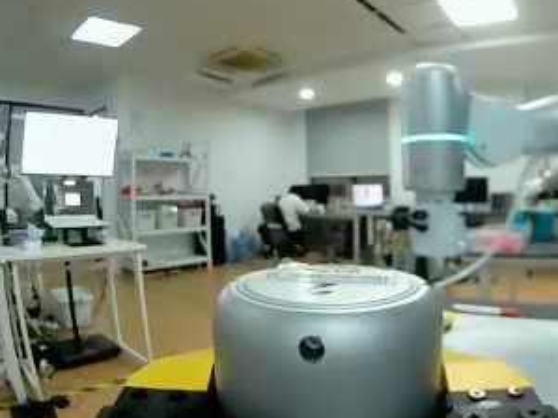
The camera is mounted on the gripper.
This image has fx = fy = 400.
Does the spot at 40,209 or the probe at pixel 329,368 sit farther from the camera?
the spot at 40,209
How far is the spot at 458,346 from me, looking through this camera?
1.9 ft
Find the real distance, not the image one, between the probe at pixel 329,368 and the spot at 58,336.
9.5 ft
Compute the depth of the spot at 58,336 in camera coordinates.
7.7 ft
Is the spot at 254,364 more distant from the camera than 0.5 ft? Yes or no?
no
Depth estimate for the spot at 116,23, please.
10.6 ft
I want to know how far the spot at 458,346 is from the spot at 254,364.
2.0 ft
